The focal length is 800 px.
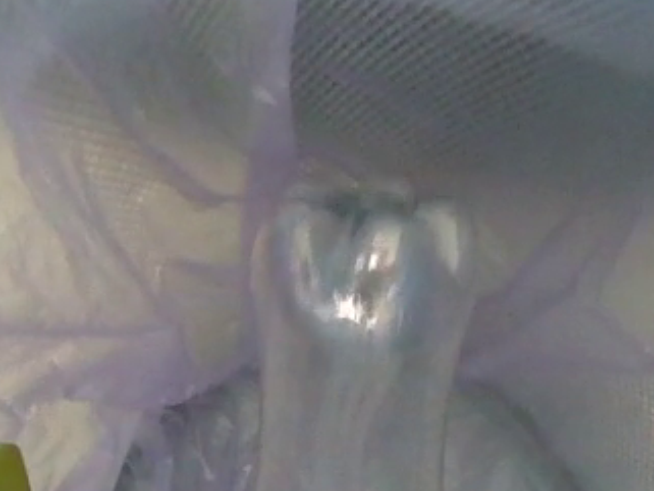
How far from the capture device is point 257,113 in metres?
0.20

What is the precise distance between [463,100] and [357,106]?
2.7 cm

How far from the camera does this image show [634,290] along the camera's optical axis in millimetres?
225

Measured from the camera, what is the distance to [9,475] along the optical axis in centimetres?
9.1

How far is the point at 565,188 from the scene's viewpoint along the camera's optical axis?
0.698ft

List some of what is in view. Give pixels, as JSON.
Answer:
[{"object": "red-labelled bottle", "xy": [349, 384]}]

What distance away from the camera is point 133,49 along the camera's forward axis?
167 mm

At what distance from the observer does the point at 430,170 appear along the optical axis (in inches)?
8.77

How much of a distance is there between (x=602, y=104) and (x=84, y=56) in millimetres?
116

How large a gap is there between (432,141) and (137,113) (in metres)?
0.08

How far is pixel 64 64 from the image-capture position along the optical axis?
0.508 feet

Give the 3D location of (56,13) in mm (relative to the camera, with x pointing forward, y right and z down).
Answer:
(146, -50, -43)

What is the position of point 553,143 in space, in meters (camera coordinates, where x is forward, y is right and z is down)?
(0.201, 0.058, -0.026)

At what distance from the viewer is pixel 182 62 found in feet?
0.58
